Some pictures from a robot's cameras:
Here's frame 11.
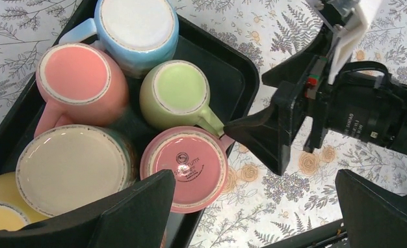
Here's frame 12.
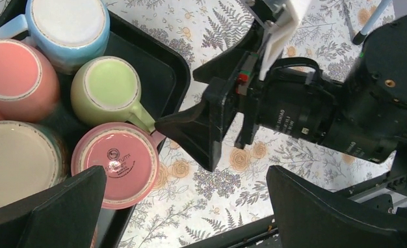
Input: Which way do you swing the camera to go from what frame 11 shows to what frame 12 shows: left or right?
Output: right
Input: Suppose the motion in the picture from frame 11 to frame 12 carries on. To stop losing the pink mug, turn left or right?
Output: left
